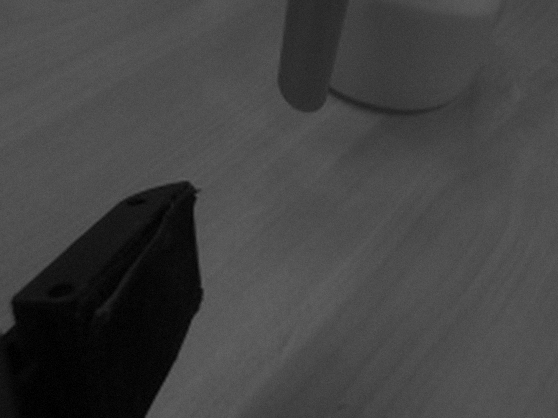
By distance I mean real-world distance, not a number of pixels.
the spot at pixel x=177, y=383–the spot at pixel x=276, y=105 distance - 0.11 metres
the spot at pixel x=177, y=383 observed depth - 0.15 metres
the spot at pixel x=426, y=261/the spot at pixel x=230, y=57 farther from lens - The spot at pixel x=230, y=57
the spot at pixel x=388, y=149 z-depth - 0.20 metres
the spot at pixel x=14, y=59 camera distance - 0.21 metres
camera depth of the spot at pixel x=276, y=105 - 0.21 metres
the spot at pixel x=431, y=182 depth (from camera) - 0.19 metres
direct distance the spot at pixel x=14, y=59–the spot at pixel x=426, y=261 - 0.16 metres
